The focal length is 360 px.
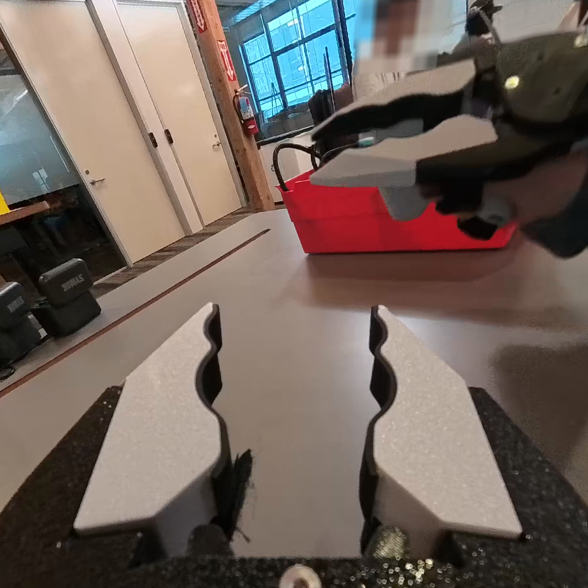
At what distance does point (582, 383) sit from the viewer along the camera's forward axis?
0.660 ft

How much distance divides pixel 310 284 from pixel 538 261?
0.768 ft

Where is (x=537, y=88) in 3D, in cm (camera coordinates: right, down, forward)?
(12.5, -10.3, 19.9)

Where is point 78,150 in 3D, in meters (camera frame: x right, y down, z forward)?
(-2.161, -1.389, 3.814)

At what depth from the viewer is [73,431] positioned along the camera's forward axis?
75 millimetres

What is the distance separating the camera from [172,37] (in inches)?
184.80

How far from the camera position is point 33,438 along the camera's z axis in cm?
29.7

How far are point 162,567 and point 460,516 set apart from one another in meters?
0.050

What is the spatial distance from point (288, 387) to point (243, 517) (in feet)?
0.347

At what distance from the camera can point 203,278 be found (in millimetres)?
581

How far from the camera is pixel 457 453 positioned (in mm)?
70

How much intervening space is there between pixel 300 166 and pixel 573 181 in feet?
15.180

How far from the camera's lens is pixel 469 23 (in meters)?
2.784

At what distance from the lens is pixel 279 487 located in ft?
0.620

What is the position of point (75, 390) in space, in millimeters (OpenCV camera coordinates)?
(-225, 102, 356)

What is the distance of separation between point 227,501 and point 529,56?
0.297 meters

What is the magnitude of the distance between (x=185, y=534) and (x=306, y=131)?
5.014 m

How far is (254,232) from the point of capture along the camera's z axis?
774 millimetres
